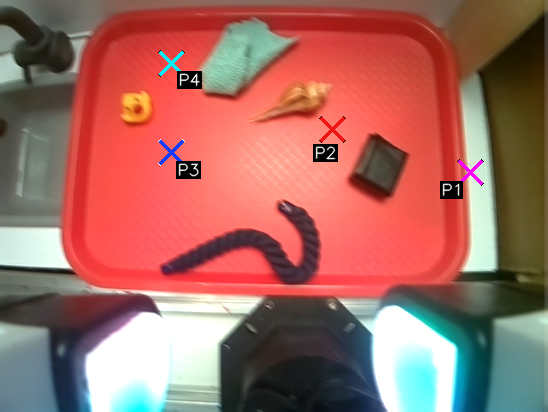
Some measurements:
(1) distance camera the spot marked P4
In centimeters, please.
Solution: 30.9 centimeters.
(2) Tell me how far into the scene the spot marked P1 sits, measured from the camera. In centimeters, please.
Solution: 29.2 centimeters.
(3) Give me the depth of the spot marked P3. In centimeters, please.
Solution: 29.9 centimeters.
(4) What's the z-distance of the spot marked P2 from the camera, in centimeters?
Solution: 29.5 centimeters.
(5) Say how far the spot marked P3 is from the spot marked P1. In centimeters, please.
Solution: 32.2 centimeters.
